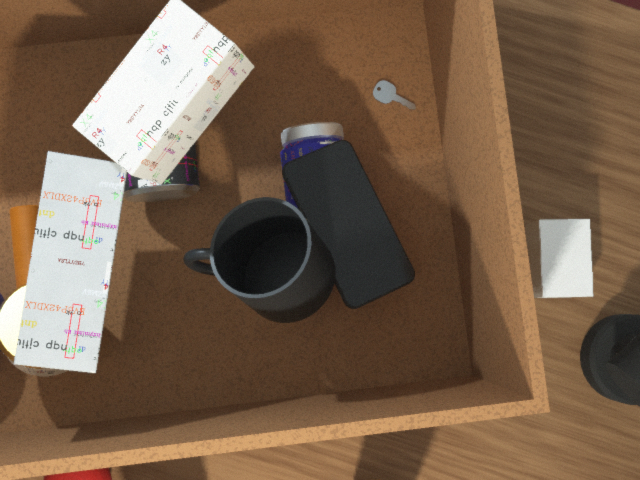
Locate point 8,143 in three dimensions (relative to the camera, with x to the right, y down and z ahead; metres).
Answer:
(-0.310, -0.096, 0.828)

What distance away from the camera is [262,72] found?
84.0 cm

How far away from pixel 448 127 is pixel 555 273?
0.171 meters

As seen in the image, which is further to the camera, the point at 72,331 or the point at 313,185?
the point at 313,185

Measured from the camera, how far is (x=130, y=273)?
0.820 metres

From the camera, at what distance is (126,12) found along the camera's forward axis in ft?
2.555

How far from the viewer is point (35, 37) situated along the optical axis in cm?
81.5

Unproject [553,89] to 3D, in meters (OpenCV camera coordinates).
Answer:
(0.238, -0.154, 0.849)

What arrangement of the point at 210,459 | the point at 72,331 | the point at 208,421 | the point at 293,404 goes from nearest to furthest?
1. the point at 72,331
2. the point at 208,421
3. the point at 293,404
4. the point at 210,459

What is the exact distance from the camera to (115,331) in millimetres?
815

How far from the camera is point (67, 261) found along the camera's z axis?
0.647 metres

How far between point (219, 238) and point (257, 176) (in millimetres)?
157

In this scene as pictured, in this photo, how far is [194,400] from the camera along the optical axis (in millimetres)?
812

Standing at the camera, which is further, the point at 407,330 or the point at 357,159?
the point at 407,330

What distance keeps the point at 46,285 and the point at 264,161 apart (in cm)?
27.1

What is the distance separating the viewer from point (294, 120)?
32.94 inches

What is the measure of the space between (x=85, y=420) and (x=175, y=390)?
91mm
